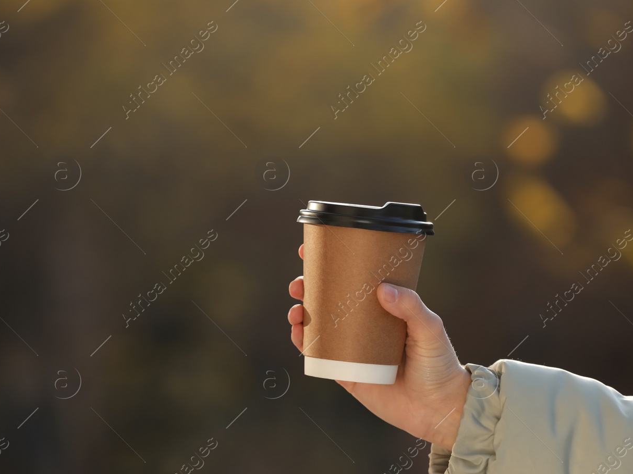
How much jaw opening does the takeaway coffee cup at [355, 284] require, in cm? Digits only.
7.4
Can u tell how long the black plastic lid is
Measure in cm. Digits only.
8.6
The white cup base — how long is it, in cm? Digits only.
6.2
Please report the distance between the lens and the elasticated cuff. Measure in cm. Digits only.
56.2
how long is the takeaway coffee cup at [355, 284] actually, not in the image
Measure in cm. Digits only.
11.6
